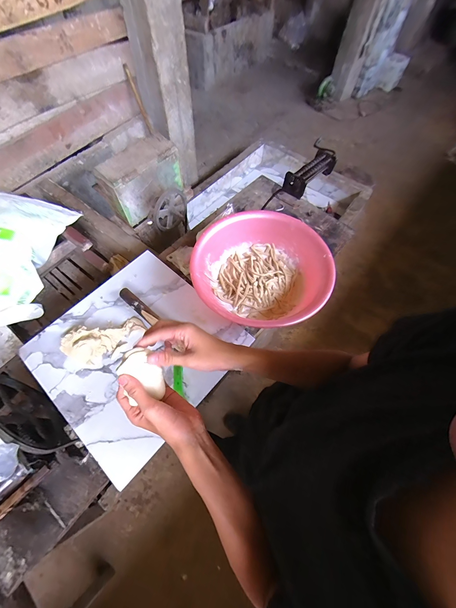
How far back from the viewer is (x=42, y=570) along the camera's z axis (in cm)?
111.1

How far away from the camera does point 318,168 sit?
726 millimetres

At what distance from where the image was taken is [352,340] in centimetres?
166.2

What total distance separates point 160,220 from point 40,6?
107.2 cm

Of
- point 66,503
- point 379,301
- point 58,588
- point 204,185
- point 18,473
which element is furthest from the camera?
point 204,185

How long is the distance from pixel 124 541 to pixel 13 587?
59.2 cm

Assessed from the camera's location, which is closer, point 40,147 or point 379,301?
point 40,147

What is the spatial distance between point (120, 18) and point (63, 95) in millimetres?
532

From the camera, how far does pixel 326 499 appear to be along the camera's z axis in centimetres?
23.0

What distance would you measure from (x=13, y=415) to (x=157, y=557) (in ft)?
3.42

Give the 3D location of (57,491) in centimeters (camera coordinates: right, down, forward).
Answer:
(-51.9, 57.0, 74.9)

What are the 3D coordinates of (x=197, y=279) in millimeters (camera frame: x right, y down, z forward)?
(-88, -71, 712)

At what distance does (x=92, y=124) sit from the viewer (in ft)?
5.08

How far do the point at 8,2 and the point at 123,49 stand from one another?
0.58 meters

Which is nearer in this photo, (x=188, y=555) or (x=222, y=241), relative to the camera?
(x=222, y=241)

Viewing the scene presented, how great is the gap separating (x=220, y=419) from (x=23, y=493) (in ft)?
3.12

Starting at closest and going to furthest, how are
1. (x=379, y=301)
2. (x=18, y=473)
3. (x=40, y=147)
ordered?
(x=18, y=473) < (x=40, y=147) < (x=379, y=301)

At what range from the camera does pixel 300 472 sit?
11.40 inches

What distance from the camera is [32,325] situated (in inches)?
44.27

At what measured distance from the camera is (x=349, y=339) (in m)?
1.65

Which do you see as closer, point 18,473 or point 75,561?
point 18,473

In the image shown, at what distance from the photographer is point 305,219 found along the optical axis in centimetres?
96.4

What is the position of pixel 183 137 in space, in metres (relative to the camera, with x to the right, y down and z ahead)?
(-0.334, -1.243, 1.845)
